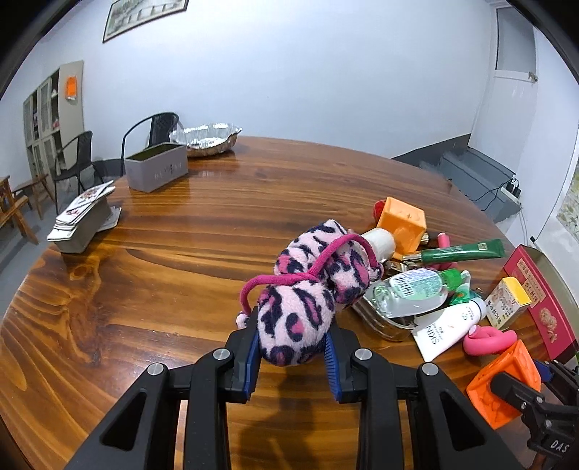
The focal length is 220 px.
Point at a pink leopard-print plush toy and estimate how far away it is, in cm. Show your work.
Location: (328, 266)
Edge pixels: (278, 258), (333, 318)
Apparent size = sqrt((333 - 278)^2 + (318 - 258)^2) = 81 px
Real size ≈ 4.1 cm
Depth = focal length * real size / apparent size = 220 * 4.1 / 81 = 11.1 cm
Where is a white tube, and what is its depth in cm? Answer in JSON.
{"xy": [441, 328], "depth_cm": 16.7}
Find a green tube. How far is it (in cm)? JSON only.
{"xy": [441, 253], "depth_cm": 20.4}
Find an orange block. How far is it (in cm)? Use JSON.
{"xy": [405, 221], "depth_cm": 22.7}
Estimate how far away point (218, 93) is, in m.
1.434
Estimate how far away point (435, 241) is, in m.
0.277
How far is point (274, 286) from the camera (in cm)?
10.4
